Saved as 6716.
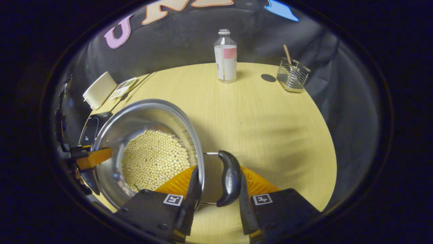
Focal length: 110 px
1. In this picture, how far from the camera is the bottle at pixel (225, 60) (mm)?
238
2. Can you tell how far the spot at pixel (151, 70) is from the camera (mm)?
400
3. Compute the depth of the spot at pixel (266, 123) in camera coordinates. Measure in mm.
218
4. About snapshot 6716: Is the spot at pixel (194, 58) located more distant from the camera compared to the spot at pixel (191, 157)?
Yes.
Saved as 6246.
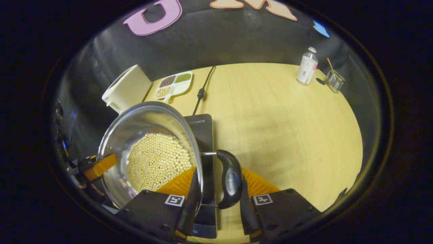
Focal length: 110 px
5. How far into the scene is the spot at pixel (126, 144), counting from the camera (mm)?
191
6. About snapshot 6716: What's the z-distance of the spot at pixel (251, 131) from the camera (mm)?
210
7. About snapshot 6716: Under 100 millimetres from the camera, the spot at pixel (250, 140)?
No.
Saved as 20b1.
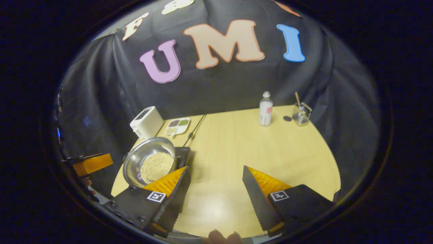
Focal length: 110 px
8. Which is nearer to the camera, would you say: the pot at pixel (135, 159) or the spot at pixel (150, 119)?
pot at pixel (135, 159)
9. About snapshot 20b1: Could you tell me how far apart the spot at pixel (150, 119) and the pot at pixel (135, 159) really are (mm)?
338
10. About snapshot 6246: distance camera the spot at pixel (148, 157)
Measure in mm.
182
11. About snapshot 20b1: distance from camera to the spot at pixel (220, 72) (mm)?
502
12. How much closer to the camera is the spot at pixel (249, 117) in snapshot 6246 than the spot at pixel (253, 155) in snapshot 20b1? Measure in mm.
121
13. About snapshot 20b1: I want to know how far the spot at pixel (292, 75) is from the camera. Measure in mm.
459
